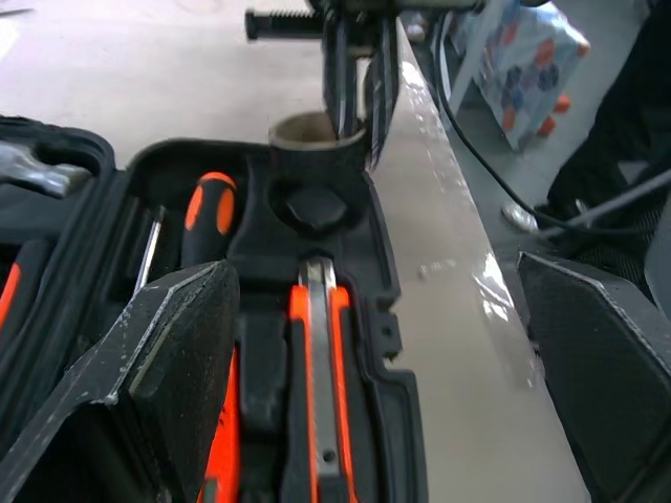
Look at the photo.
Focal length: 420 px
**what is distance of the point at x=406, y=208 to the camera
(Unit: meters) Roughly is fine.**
0.26 m.

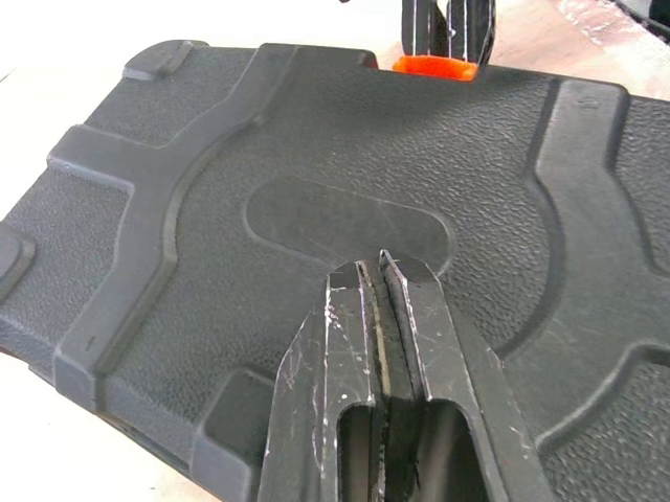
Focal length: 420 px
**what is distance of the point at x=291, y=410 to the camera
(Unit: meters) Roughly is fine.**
0.07 m.

